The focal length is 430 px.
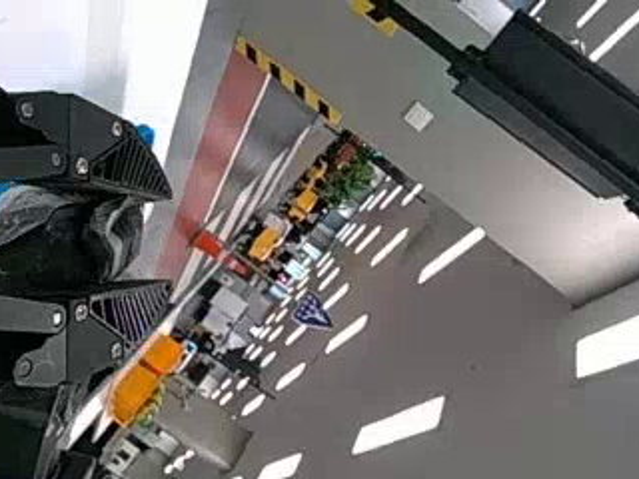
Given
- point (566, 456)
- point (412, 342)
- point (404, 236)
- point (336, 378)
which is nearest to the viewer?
point (566, 456)

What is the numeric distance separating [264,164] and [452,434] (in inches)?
165.39

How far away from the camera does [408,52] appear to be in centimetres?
226.3

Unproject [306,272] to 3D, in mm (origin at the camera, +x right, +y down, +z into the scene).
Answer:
(-329, 813, 10682)

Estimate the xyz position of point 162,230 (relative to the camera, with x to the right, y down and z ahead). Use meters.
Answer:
(-1.444, -0.083, 3.930)

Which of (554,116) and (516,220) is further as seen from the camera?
(516,220)

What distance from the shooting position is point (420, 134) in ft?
8.23

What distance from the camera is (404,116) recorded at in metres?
2.48

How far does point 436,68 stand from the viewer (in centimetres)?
225.9

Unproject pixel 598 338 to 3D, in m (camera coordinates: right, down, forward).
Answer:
(1.513, 0.539, 2.381)

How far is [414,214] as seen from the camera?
8.22m

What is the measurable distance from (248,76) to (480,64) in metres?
2.19

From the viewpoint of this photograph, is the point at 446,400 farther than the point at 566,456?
Yes

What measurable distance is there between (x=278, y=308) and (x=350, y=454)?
236.68 inches

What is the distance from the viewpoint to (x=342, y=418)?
456.5 cm

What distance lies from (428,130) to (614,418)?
5.503ft

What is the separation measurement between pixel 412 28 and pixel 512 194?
137.7cm

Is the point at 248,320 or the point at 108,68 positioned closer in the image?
the point at 108,68

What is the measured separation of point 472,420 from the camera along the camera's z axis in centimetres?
283.9

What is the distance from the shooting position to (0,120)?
0.20m

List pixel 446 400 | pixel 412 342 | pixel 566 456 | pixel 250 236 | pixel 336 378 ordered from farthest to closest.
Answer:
pixel 250 236, pixel 336 378, pixel 412 342, pixel 446 400, pixel 566 456

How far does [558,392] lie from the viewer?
238.9cm

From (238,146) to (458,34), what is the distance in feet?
8.12
